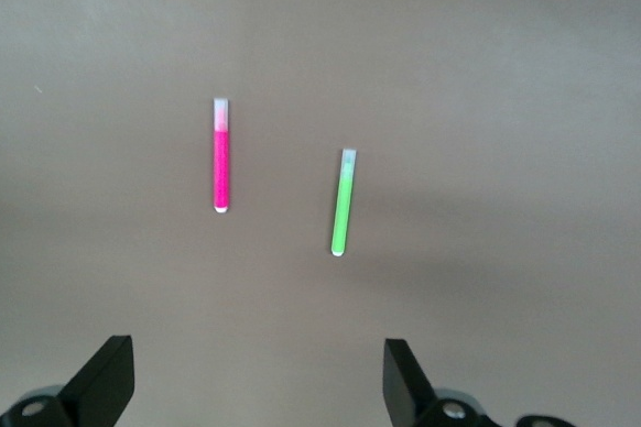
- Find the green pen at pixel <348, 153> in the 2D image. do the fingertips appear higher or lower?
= Lower
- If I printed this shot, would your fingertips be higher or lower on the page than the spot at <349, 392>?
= Higher
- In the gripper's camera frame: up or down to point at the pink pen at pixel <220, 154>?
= up
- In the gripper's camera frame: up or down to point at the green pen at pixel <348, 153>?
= up
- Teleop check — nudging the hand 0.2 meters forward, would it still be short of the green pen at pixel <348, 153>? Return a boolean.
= True
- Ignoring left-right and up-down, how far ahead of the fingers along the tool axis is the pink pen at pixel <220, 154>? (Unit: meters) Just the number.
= 0.345
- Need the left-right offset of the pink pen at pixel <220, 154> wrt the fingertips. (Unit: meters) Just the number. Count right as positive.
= -0.068
